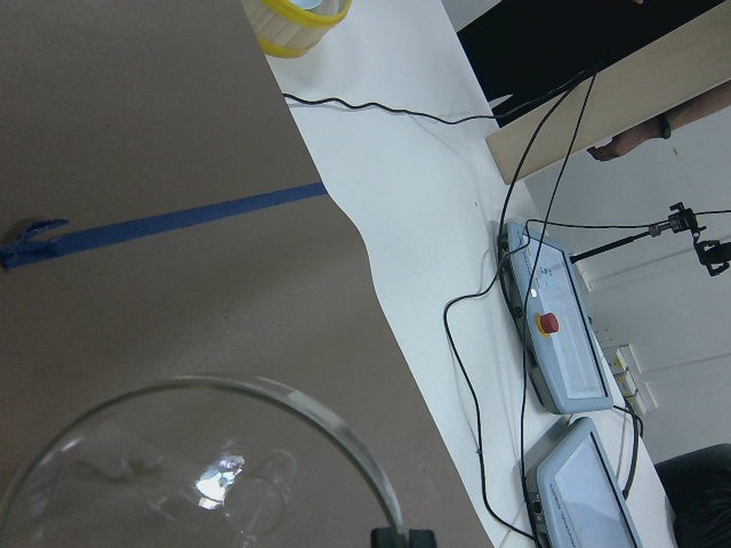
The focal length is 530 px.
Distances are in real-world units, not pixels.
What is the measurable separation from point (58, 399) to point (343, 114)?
19.46 inches

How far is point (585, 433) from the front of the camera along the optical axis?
753 mm

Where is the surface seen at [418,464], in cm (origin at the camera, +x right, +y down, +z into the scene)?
(3.7, 13.0, 36.9)

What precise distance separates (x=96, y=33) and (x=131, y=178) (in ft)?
0.293

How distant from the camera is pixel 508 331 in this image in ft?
2.486

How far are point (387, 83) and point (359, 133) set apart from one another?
5.45 inches

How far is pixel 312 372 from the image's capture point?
12.89 inches

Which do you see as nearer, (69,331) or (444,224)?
(69,331)

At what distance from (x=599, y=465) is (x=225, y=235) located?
675 millimetres

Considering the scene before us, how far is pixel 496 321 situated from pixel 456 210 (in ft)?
0.549

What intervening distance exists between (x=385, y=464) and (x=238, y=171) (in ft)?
0.693

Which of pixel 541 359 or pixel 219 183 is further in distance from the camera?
pixel 541 359

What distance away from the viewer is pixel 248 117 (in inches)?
14.25

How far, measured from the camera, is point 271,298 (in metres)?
0.323

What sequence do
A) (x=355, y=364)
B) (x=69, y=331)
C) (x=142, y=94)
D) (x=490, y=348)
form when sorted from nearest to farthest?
(x=69, y=331) → (x=142, y=94) → (x=355, y=364) → (x=490, y=348)

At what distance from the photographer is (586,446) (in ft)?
2.450

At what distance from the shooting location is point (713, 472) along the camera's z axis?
1025 mm

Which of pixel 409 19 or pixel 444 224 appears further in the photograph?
pixel 409 19

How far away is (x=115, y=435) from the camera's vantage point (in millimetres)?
220

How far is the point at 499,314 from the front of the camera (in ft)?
2.476

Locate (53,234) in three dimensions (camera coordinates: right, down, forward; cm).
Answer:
(-14.4, -2.0, 24.3)

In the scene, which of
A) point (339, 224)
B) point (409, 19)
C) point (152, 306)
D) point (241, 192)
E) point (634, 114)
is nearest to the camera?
point (152, 306)

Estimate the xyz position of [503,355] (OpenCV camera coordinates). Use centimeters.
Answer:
(18.7, 10.7, 72.5)
